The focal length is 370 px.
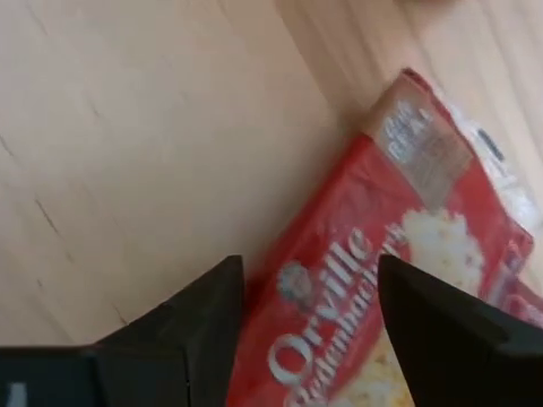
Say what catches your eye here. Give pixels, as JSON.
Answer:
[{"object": "red packet", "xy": [375, 305]}]

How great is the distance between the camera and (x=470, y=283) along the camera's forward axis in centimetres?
13.6

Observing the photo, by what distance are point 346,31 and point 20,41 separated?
0.10 m

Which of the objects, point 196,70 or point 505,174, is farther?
point 505,174

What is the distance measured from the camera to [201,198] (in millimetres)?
118

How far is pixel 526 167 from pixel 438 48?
0.07m

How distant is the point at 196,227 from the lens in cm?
11.8

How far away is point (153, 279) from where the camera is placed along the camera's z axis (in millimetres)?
114

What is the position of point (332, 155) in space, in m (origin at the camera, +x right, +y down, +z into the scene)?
(0.022, -0.017, 0.132)

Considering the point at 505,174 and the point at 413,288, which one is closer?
the point at 413,288

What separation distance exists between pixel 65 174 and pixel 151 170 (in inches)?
0.92

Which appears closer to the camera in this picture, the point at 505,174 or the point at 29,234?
the point at 29,234

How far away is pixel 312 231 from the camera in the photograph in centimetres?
11.6

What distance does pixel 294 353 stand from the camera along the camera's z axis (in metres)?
0.11

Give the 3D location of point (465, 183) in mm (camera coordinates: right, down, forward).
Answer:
(73, -7, 134)

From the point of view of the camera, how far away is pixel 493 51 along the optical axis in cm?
15.8

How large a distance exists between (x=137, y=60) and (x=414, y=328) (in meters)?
0.11

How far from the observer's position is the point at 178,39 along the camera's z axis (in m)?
0.11
